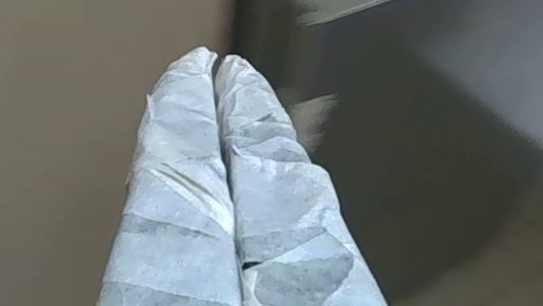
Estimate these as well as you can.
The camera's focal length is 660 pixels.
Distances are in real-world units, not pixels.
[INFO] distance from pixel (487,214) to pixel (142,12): 86.4 centimeters
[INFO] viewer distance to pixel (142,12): 56.1 centimeters
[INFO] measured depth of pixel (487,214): 124.5 centimeters
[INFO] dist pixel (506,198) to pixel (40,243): 84.4 centimeters
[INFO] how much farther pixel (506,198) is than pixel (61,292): 46.4 centimeters
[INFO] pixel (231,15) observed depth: 63.0 centimeters
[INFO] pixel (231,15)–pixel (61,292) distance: 39.3 centimeters
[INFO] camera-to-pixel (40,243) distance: 69.2 centimeters
